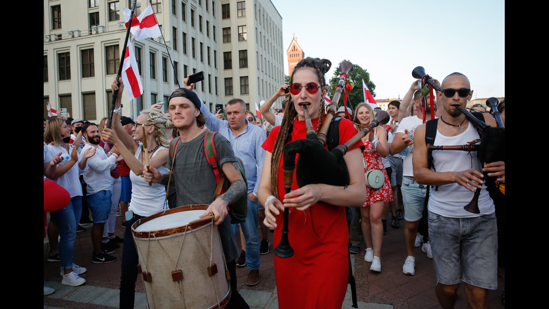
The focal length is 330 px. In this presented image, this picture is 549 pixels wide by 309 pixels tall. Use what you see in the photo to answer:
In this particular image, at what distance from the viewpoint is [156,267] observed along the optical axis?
2.15m

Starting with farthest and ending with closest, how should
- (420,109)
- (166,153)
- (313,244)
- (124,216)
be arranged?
(124,216) > (420,109) > (166,153) > (313,244)

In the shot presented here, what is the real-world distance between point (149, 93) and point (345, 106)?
2633cm

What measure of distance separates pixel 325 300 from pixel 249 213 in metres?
2.65

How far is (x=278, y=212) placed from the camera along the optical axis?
1.78 meters

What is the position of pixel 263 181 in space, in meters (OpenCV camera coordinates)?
(-0.07, 0.18, 2.21)

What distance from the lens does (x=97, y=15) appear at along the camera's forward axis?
97.3 ft

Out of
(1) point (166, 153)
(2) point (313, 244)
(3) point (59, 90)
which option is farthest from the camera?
(3) point (59, 90)

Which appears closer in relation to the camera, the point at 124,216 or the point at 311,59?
the point at 311,59

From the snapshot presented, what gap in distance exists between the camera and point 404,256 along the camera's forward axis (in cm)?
492

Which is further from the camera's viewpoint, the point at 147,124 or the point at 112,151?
the point at 112,151

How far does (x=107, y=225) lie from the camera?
5855 mm

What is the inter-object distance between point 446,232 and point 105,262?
485 centimetres

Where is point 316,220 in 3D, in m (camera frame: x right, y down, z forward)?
(0.25, 0.40, 2.00)

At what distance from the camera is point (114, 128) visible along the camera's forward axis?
3.79 metres

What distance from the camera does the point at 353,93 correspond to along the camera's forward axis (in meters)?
49.8

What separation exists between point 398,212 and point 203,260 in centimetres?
617

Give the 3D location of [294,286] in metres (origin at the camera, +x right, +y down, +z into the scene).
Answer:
(0.12, 0.83, 2.05)

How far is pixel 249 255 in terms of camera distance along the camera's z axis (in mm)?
4285

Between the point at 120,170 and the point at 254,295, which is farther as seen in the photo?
the point at 120,170

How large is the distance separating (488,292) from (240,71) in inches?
1651

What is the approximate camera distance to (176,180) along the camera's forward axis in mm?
2971

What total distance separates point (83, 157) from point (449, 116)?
15.9ft
